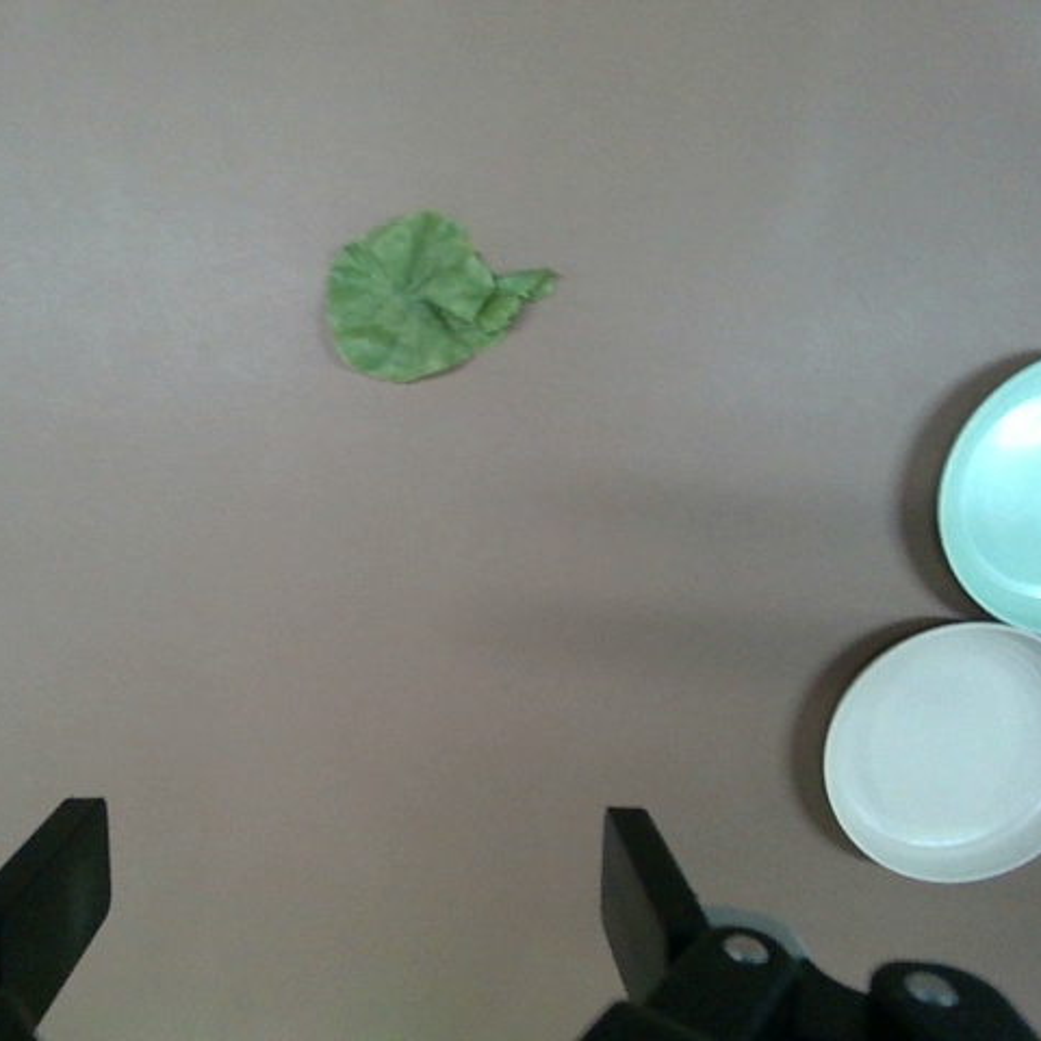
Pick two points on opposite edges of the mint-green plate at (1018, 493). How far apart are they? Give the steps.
Physical span ~ 17.5 cm
Edge pixels: (1018, 374), (1018, 625)
Span in pixels = 625 - 374 = 251 px
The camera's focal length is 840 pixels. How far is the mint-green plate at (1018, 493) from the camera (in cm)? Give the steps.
Depth = focal length * physical span / span in pixels = 840 * 17.5 / 251 = 58.6 cm
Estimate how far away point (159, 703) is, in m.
0.624
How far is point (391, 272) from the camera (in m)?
0.562
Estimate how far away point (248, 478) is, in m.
0.594
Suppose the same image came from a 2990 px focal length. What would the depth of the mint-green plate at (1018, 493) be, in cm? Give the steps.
Depth = focal length * physical span / span in pixels = 2990 * 17.5 / 251 = 208.5 cm
